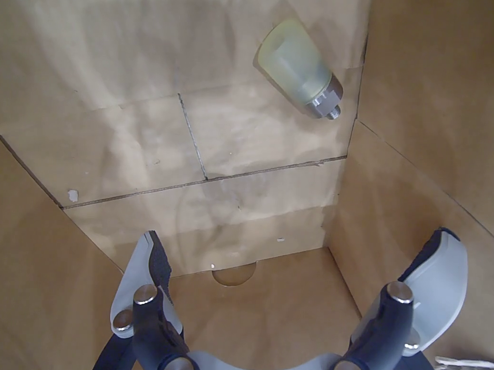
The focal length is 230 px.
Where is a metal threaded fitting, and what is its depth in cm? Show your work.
Position in the image: (294, 75)
Edges: (283, 93), (321, 58)
Size in the image = sqrt((321 - 283)^2 + (93 - 58)^2) = 52 px
True size ≈ 2.9 cm
Distance from the camera = focal length * true size / size in the image = 230 * 2.9 / 52 = 12.8 cm
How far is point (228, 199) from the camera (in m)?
0.192
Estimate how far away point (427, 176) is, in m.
0.110
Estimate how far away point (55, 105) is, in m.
0.121
